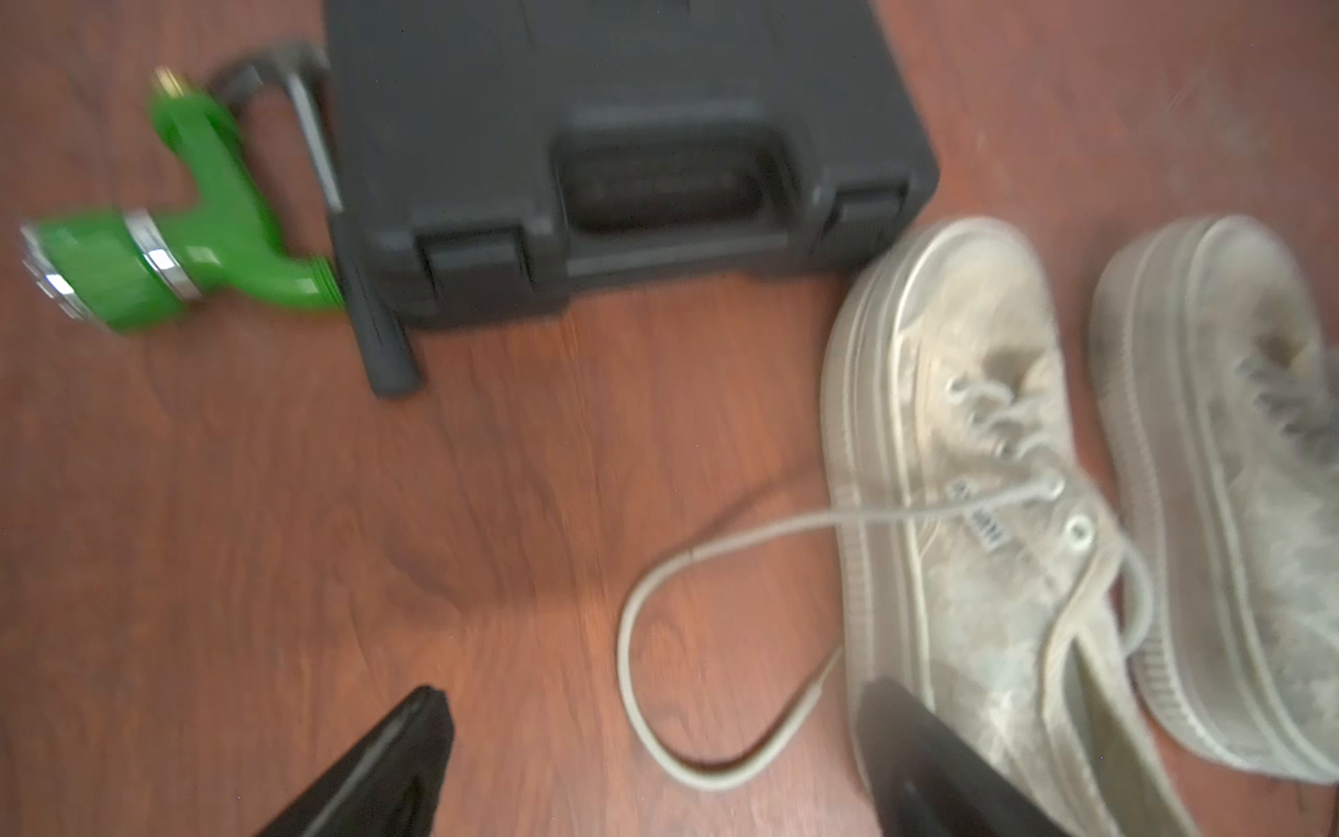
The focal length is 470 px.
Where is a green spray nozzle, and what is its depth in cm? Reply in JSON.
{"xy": [123, 268], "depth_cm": 16.5}
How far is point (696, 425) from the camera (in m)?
0.222
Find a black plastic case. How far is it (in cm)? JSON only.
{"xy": [574, 146], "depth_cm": 17.6}
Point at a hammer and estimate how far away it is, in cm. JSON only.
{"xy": [290, 65], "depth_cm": 21.4}
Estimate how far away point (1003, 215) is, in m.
0.287
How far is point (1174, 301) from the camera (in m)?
0.235
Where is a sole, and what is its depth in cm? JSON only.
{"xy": [1201, 672], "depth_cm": 20.3}
